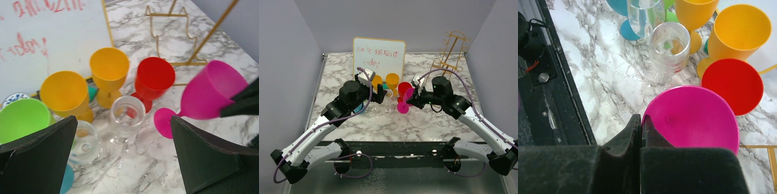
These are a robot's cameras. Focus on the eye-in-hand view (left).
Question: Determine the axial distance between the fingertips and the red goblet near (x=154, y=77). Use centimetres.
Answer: 20.9 cm

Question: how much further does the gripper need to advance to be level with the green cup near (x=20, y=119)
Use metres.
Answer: 0.078 m

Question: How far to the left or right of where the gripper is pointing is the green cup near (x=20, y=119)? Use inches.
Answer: 7.9 in to the left

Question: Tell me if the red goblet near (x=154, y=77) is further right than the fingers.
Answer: yep

